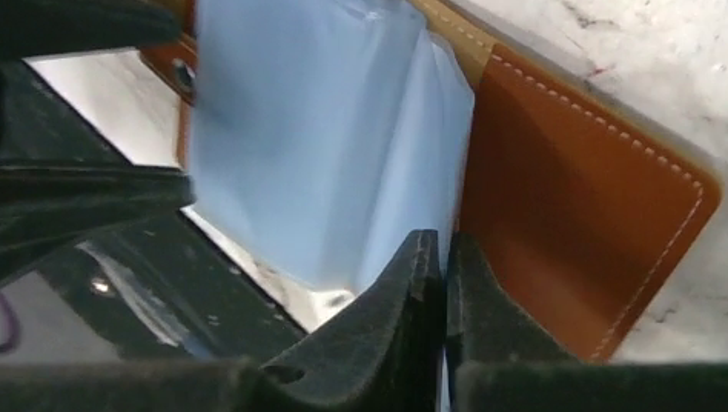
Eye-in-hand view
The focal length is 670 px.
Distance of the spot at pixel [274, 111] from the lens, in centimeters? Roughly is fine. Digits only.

19

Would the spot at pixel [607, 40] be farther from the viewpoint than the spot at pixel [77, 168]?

no

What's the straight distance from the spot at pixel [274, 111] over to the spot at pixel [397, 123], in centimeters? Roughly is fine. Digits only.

4

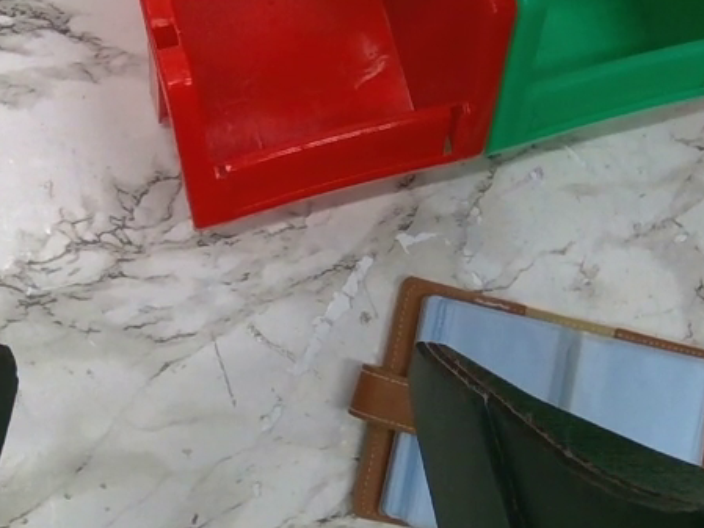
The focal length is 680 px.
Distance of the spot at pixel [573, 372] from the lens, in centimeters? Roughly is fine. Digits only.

31

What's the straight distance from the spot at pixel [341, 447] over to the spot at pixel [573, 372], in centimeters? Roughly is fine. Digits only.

11

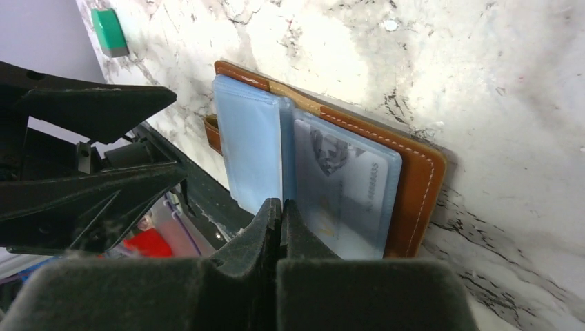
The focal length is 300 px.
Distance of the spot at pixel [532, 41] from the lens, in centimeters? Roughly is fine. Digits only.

7

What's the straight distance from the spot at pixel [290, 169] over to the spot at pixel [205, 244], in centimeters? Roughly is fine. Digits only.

31

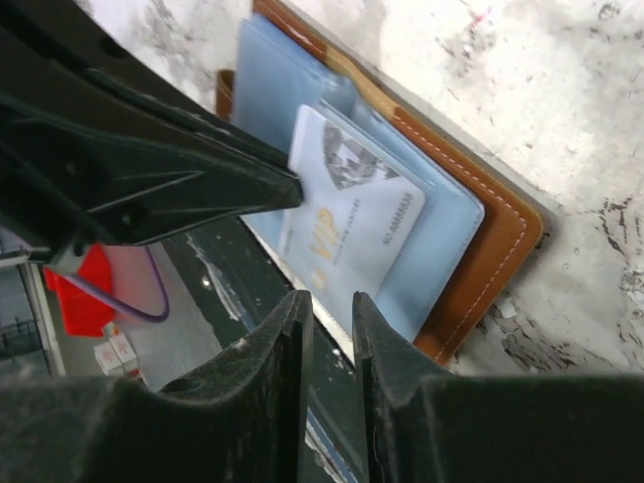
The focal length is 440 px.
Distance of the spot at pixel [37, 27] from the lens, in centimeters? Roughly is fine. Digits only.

14

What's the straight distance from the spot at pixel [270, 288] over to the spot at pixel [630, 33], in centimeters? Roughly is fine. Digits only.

21

